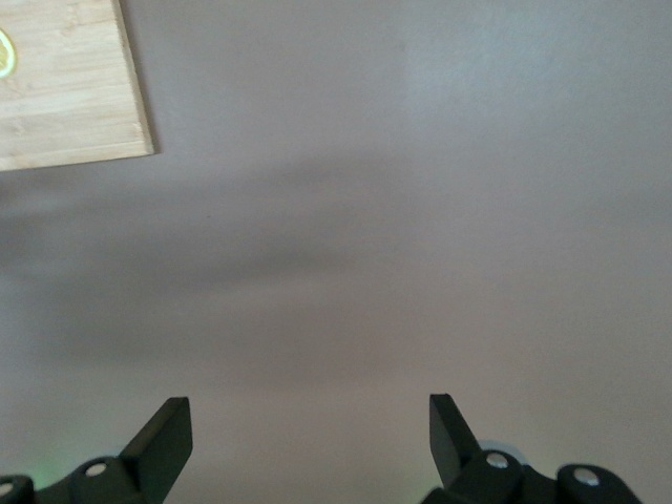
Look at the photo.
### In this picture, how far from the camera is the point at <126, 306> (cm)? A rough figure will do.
60 centimeters

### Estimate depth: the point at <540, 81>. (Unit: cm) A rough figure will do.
44 centimeters

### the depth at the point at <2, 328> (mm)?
649 millimeters

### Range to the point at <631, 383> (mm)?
540 millimeters

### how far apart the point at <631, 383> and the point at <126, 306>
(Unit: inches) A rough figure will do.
28 inches

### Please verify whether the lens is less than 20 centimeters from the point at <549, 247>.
no

